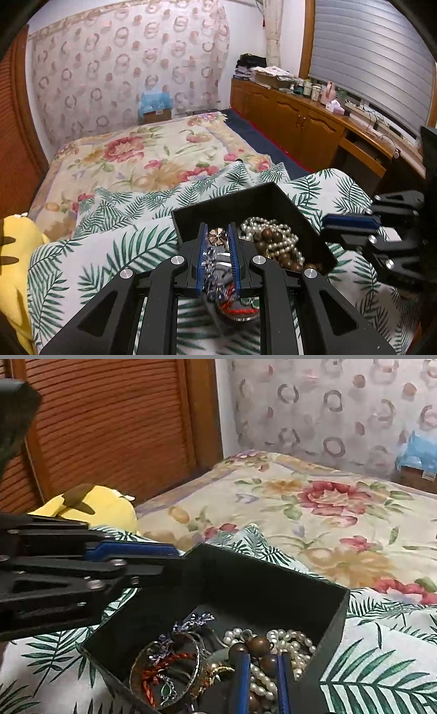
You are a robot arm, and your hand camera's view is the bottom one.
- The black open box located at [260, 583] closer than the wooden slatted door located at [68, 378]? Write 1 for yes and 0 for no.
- 1
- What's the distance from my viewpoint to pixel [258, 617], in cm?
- roughly 22.8 centimeters
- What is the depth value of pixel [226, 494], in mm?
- roughly 1104 millimeters
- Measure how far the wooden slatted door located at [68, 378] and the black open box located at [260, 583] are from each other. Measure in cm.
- roughly 95.7 centimeters
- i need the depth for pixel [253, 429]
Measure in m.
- roughly 2.189 meters
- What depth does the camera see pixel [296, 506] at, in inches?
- roughly 40.1 inches
